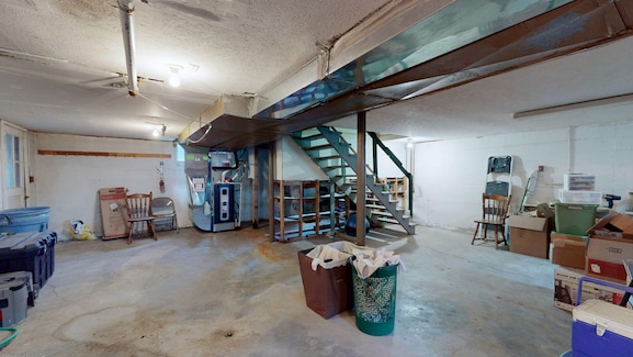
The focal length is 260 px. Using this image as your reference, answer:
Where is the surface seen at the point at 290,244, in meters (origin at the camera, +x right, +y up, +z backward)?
(-0.48, -1.21, -4.75)

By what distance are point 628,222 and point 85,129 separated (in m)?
7.48

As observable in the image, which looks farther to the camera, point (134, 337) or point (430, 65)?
point (134, 337)

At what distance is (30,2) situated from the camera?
126 cm

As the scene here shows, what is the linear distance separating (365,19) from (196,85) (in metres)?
1.76

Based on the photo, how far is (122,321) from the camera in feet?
7.48

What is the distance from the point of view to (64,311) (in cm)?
244

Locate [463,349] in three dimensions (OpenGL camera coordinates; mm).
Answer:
(1090, -1268, -1905)

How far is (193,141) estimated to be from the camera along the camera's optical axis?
4855 mm

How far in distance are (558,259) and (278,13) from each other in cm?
385

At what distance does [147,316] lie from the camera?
7.72ft

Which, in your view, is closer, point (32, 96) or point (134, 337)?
point (134, 337)

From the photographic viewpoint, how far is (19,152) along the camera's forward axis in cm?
454

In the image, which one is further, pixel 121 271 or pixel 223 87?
pixel 121 271

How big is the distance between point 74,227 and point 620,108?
890cm

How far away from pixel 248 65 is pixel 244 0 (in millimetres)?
815

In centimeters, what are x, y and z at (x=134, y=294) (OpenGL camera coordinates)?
(-195, -124, -278)

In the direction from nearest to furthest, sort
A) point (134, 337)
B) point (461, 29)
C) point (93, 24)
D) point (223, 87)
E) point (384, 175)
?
point (461, 29), point (93, 24), point (134, 337), point (223, 87), point (384, 175)

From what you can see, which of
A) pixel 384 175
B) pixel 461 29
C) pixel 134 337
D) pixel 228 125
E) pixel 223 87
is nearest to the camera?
pixel 461 29

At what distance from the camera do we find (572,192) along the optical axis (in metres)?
3.75

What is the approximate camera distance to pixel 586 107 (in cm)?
311

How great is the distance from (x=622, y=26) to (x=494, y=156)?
4.71 meters

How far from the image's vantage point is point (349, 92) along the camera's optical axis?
2.35 metres
